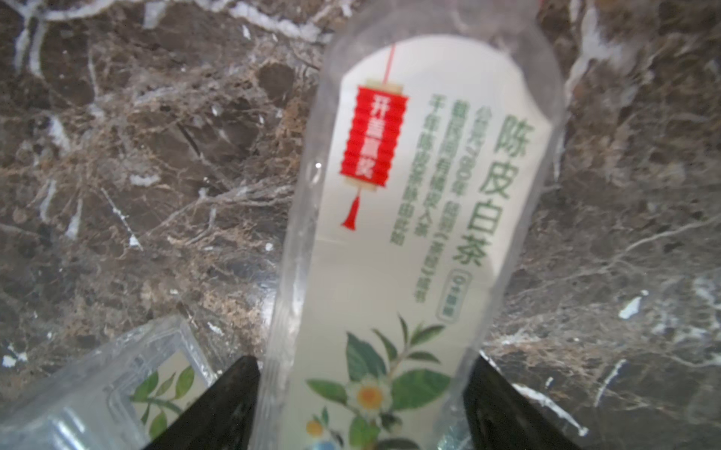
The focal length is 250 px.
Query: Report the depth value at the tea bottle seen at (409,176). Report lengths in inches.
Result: roughly 2.0 inches
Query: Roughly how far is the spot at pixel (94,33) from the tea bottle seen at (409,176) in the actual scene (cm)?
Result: roughly 15.7 centimeters
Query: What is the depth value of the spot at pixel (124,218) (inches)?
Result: roughly 5.1 inches
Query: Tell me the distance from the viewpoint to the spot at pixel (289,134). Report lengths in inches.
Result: roughly 4.4 inches
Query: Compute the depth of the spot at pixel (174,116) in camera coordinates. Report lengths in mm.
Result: roughly 116 millimeters
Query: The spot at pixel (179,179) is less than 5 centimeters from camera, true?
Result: no
